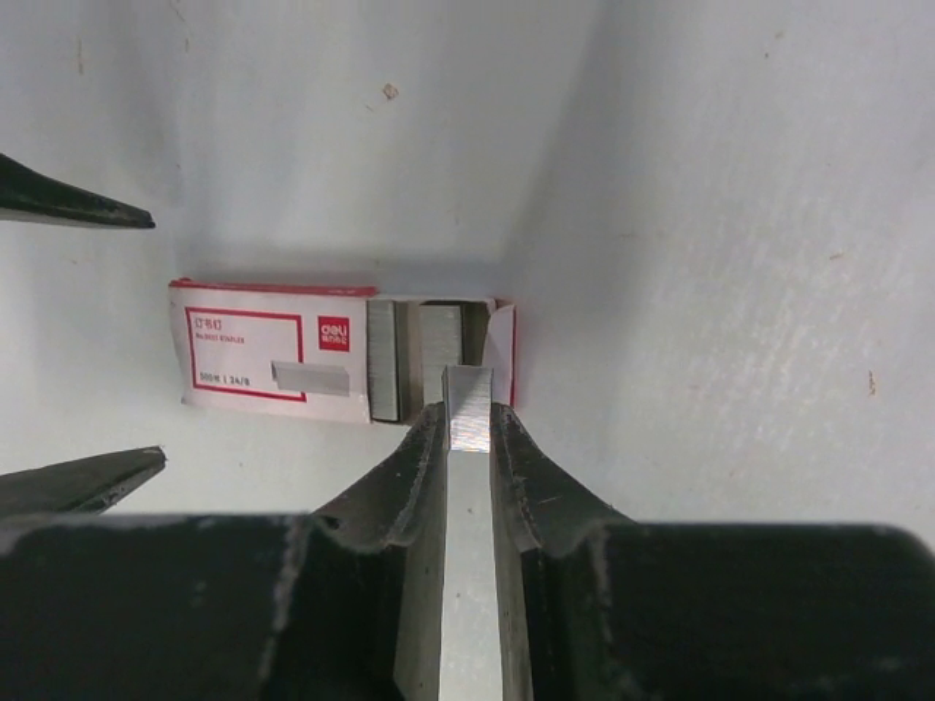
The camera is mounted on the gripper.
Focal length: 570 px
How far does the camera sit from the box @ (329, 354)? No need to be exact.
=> ~169 mm
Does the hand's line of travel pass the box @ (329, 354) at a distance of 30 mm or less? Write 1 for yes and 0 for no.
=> 0
